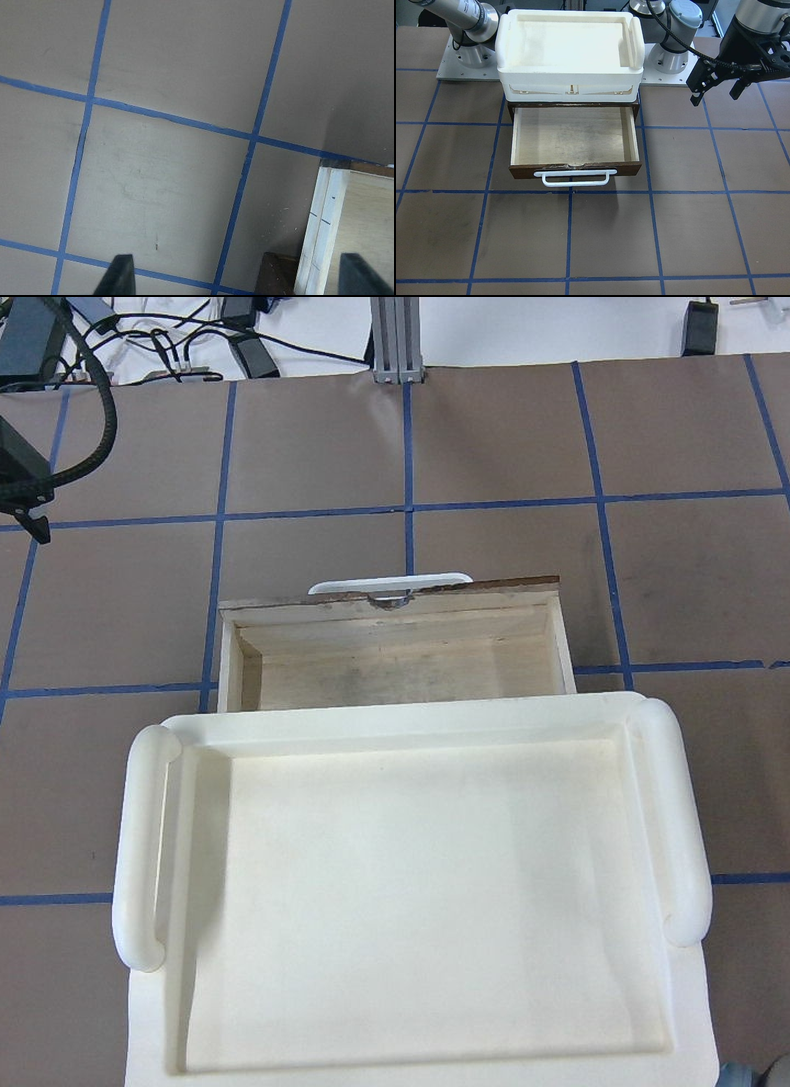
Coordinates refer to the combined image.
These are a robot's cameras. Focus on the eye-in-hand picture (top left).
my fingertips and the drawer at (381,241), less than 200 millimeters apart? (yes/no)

No

